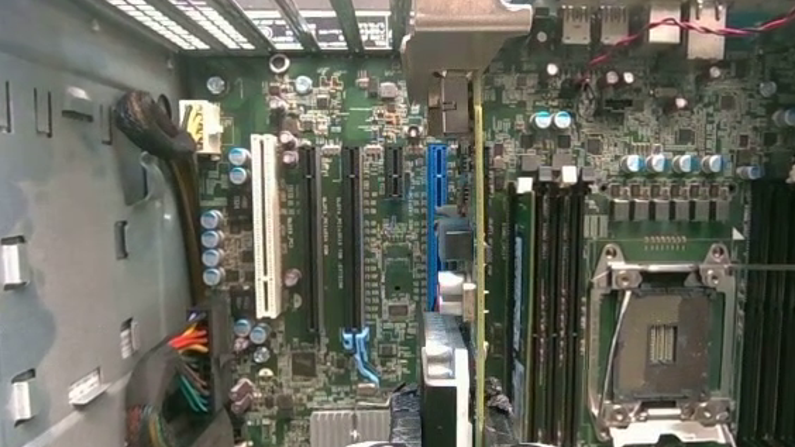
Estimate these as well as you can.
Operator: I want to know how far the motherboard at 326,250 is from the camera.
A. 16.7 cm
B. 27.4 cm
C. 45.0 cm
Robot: B. 27.4 cm
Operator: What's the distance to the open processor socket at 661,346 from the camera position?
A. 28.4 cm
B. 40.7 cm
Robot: A. 28.4 cm
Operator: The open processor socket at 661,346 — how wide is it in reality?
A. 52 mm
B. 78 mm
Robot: B. 78 mm
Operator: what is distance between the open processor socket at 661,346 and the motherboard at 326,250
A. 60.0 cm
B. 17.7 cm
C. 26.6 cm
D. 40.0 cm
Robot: B. 17.7 cm
